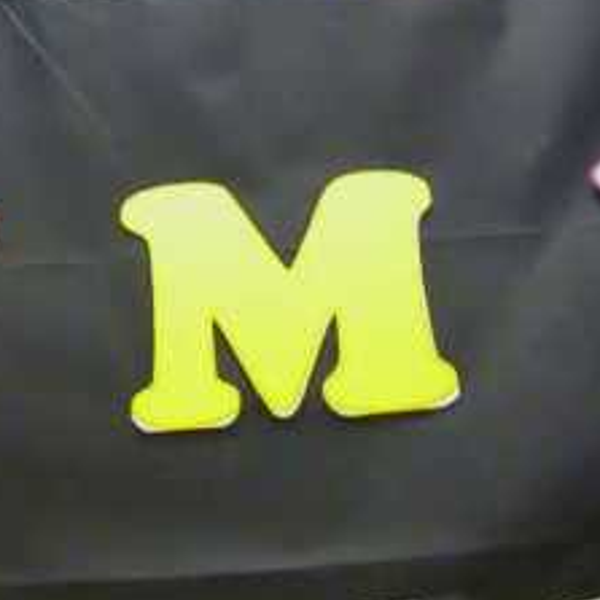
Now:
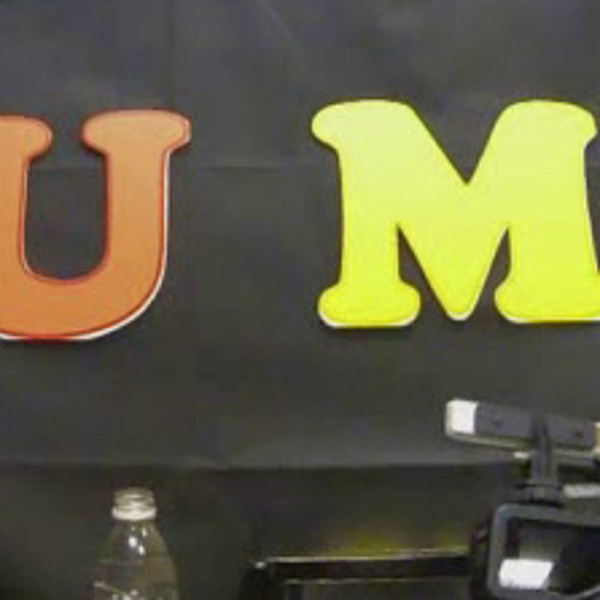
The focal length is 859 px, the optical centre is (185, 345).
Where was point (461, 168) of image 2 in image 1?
[282, 250]
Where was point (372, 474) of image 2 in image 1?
[198, 584]
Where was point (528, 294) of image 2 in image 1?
[359, 384]
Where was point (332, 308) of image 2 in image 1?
[146, 411]
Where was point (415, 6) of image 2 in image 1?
[233, 75]
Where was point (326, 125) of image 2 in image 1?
[136, 212]
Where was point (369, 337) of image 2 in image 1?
[188, 440]
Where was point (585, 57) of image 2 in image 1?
[419, 119]
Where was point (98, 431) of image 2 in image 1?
out of view
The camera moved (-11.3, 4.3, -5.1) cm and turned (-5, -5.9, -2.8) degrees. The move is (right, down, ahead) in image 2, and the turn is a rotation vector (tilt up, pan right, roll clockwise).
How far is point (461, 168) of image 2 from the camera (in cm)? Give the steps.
Match in image 1: (282, 250)
Lens distortion: too large to triangulate
Estimated depth ≈ 91.1 cm
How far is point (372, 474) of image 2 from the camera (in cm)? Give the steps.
Match in image 1: (198, 584)
Lens distortion: too large to triangulate
Estimated depth ≈ 88.3 cm
